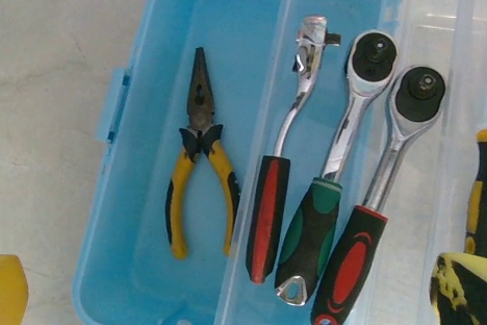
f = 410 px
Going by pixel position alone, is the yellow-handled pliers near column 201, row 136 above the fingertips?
yes
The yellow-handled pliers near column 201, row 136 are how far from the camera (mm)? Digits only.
310
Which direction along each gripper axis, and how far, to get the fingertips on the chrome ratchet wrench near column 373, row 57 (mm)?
right: 80; up: 7; forward: 145
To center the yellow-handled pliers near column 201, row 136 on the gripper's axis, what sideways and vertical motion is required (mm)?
left: 17; down: 74
